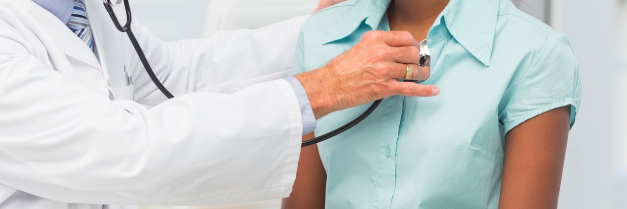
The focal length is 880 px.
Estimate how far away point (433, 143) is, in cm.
113.0
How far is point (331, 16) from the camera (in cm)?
129.2
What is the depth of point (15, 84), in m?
1.092
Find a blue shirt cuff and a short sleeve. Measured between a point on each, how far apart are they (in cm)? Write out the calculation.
Blue shirt cuff: pixel (303, 105), depth: about 116.7 cm
Short sleeve: pixel (545, 85), depth: about 109.1 cm
Offset across the image: about 30.4 cm
Depth offset = 116.7 - 109.1 = 7.6 cm
Total distance = sqrt(offset across the image^2 + depth offset^2) = sqrt(30.4^2 + 7.6^2) = 31.3 cm
